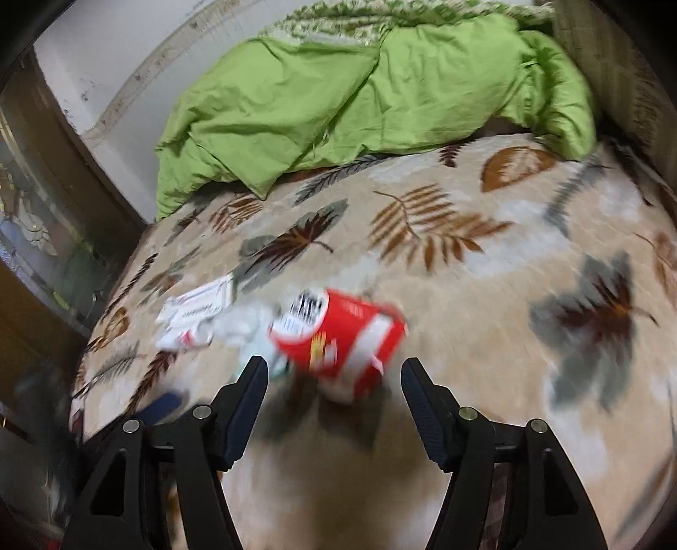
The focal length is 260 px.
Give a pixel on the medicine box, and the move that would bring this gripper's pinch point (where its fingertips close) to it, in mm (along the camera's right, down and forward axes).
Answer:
(195, 307), offset (-174, -18, 162)

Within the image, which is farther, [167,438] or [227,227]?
[227,227]

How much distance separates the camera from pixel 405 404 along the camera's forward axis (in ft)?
0.532

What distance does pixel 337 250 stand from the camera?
0.930ft

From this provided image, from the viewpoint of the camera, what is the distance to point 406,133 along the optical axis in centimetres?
35.2

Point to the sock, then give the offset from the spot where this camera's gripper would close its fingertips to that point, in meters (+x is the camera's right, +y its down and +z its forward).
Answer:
(250, 326), offset (-0.072, -0.007, 0.083)

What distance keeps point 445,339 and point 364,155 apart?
355mm

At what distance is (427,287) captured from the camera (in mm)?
212

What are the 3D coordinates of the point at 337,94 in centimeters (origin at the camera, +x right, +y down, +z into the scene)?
(0.6, -32.8, 34.1)

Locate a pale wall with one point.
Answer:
(106, 55)

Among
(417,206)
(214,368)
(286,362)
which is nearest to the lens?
(286,362)

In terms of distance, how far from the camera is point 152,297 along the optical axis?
38.8cm

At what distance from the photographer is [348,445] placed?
158 mm

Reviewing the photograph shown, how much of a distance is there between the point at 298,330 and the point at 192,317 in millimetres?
165

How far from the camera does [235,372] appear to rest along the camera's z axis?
23.2cm

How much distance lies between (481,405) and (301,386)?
0.455ft

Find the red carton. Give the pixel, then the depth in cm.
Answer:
(339,334), 18.5 cm

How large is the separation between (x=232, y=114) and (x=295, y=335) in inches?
16.56

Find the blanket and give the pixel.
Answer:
(487, 296)

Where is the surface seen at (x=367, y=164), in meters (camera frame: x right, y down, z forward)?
(0.054, -0.208, 0.386)

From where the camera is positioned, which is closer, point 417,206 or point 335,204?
point 417,206

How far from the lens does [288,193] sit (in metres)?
0.411
